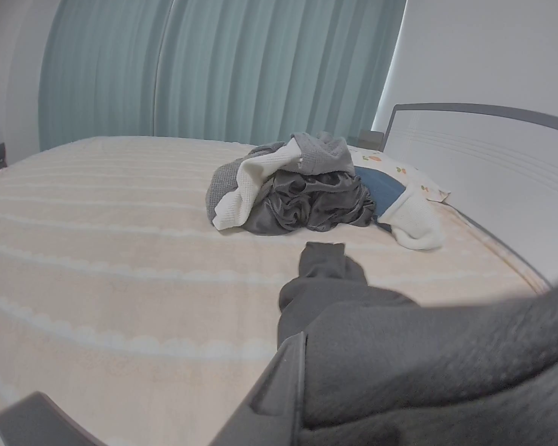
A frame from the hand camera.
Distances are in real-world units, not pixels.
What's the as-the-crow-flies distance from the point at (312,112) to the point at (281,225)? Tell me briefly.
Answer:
Around 1426 millimetres, point to point.
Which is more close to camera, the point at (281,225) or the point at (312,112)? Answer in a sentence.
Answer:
The point at (281,225) is nearer the lens.
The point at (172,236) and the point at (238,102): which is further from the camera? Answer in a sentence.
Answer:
The point at (238,102) lies farther out.
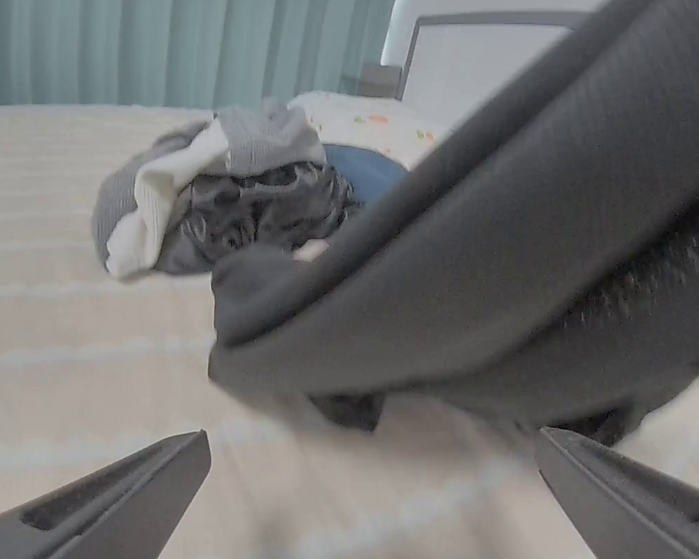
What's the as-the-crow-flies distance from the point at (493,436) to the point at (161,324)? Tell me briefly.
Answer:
Around 251 millimetres, point to point.
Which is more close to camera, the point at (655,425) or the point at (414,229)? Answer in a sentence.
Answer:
The point at (414,229) is nearer the lens.
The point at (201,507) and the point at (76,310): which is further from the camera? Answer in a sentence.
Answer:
The point at (76,310) lies farther out.
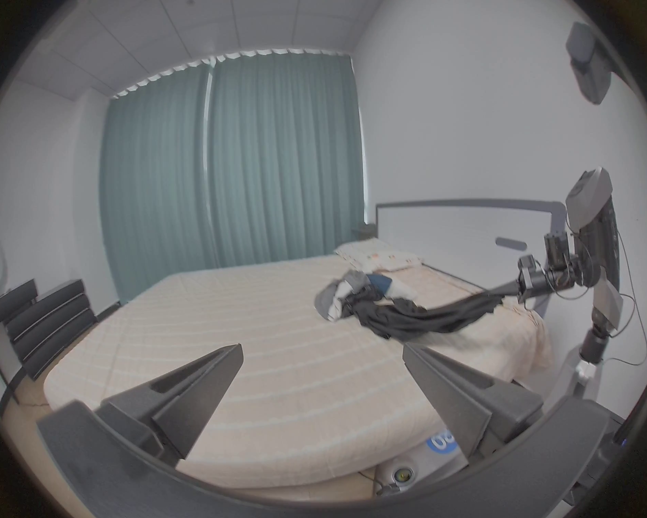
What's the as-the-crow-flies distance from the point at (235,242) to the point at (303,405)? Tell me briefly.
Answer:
Around 1771 millimetres, point to point.
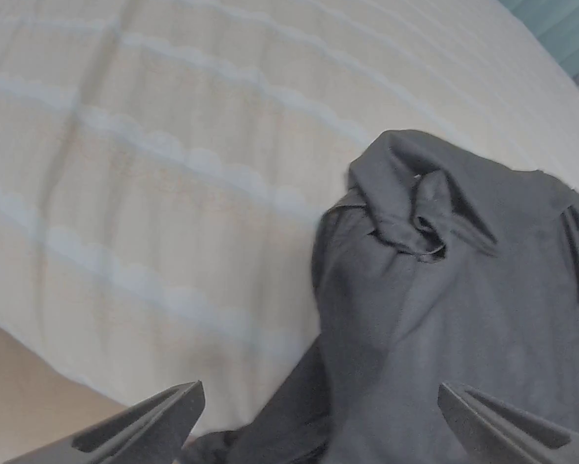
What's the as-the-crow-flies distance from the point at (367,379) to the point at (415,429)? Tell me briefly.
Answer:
Around 62 millimetres, point to point.
